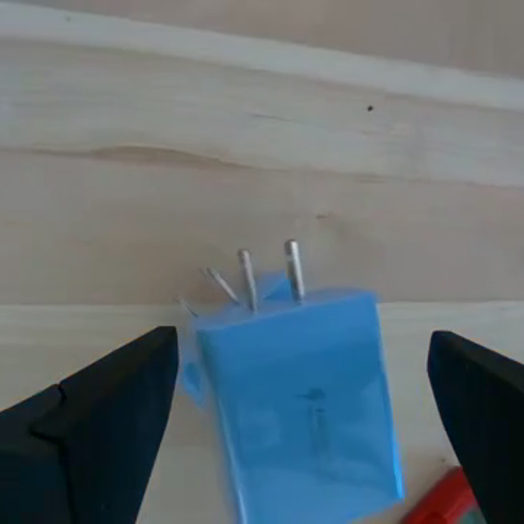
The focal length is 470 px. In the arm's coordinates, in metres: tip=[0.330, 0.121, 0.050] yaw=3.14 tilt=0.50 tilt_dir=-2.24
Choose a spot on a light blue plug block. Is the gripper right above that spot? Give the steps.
Light blue plug block: pixel (304, 424)
Spot straight below the gripper: (298, 348)
Error right in the image: about 0.002 m
Error up in the image: about -0.018 m
Image right, in the arm's axes = (cos(yaw), sin(yaw)) = (cos(3.14), sin(3.14)) = (-1.000, 0.002)
Image up, in the arm's axes = (-sin(yaw), cos(yaw)) = (-0.002, -1.000)
Move = error right * image right + error up * image up = 0.002 * (-1.000, 0.002) + (-0.018) * (-0.002, -1.000) = (-0.002, 0.018) m
New position = tip + move = (0.330, 0.121) + (-0.002, 0.018) = (0.328, 0.139) m
Distance to move = sqrt((-0.002)^2 + 0.018^2) = 0.018 m
Lined up (within 0.02 m)? 0.018 < 0.02, so yes
